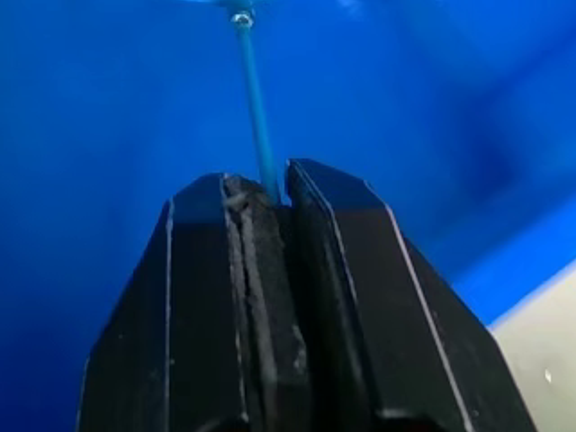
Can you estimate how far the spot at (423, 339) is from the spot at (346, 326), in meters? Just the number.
0.007
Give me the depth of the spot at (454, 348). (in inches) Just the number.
2.6
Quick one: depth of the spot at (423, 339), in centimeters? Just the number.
6.5
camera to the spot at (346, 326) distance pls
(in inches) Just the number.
2.5
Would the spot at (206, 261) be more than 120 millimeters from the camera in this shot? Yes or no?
no
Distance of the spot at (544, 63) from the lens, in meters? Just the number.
0.211
